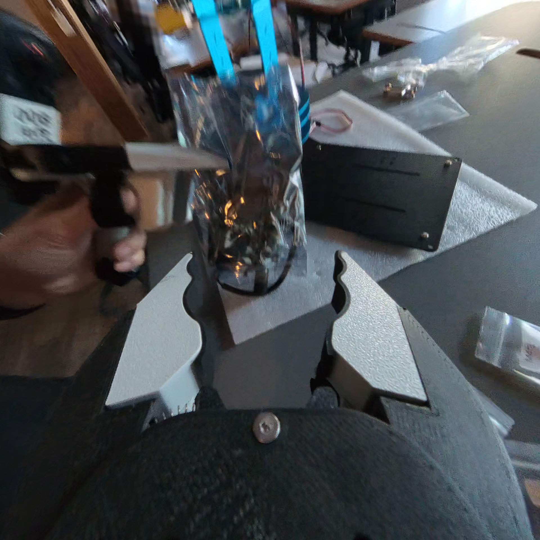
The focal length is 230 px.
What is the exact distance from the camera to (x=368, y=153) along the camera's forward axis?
264 millimetres

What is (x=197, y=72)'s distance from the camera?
5.904 feet

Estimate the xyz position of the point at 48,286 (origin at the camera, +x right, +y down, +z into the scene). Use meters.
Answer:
(-0.175, 0.013, 0.179)

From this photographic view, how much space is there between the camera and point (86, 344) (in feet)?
4.801

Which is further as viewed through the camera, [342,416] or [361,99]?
[361,99]

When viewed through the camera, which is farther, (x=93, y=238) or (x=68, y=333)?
(x=68, y=333)

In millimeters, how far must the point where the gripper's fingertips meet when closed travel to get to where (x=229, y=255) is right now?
33

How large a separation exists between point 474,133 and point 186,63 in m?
2.150

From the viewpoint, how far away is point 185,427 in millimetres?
50

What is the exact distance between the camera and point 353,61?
2403mm

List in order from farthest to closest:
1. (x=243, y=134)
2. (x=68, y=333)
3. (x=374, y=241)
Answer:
(x=68, y=333) → (x=374, y=241) → (x=243, y=134)

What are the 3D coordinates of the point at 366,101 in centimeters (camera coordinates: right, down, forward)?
(14.6, -25.6, 34.4)

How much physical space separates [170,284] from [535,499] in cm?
20.7

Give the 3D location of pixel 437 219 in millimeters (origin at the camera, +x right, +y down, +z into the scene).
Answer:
(147, -44, 198)

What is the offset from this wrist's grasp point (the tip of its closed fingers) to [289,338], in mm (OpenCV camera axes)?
(17, 67, 25)

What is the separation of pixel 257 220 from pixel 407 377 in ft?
0.424

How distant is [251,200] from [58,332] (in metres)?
2.064

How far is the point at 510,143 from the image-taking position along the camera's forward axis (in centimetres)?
24.0

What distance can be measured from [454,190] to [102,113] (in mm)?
5445

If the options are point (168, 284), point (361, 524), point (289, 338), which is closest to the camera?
point (361, 524)

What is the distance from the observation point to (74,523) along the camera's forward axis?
0.038 metres

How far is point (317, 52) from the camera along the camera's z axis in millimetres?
2909

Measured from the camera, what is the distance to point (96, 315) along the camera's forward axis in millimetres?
1571

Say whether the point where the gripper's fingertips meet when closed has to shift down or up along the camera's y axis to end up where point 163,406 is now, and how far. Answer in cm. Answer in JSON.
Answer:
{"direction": "down", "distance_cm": 5.0}

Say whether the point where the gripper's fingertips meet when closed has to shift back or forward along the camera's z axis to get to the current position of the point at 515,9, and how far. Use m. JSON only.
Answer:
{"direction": "forward", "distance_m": 0.251}

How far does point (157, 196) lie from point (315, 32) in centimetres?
350.3
